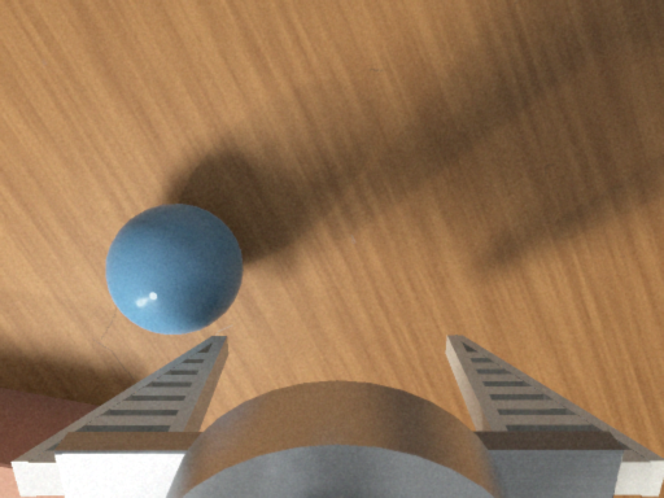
The Euclidean distance from the gripper fingertips to the ball is 2.1 inches.
Relative to the gripper's fingertips, the point at (113, 131) is positioned 2.8 inches left, 2.4 inches up and 1.0 inches forward.
The off-center distance of the point at (237, 388) from the gripper centerline is 1.5 inches left.
The up/down offset of the point at (630, 122) from the tool axis, in the gripper's own frame, is 2.5 inches up.
Along the tool axis, the point at (630, 122) sits beyond the tool tip by 1.0 inches.
Along the gripper's pointing direction, the point at (237, 388) lies ahead of the fingertips by 1.1 inches.
The off-center distance of the point at (630, 122) from the gripper centerline is 3.6 inches right.
